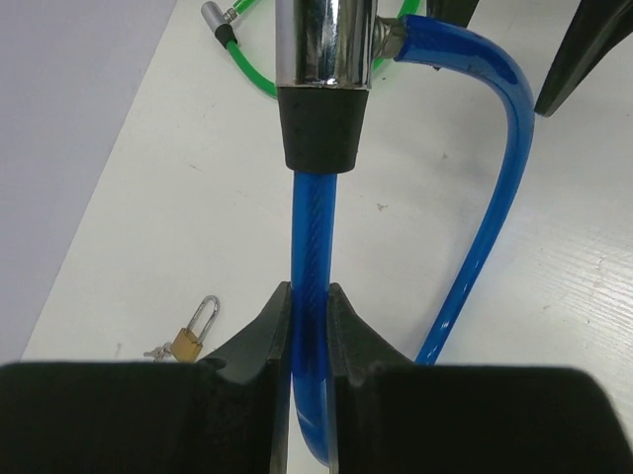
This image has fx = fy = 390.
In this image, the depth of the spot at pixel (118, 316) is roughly 468 mm.
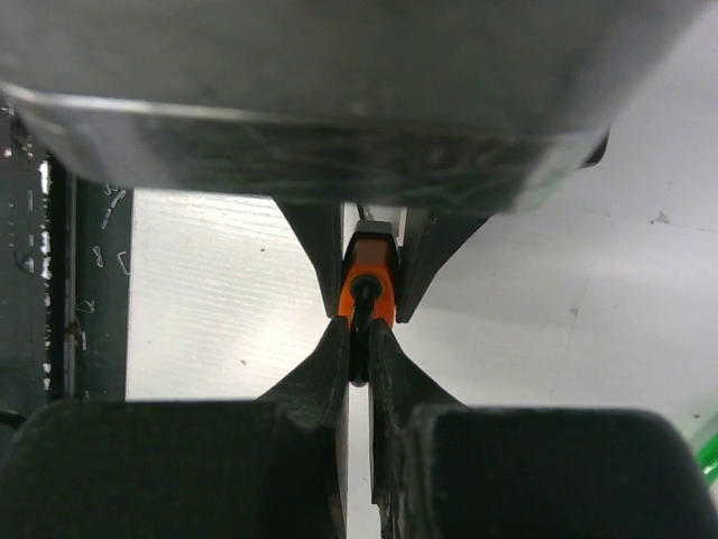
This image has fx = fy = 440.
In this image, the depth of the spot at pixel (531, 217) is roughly 213 mm.
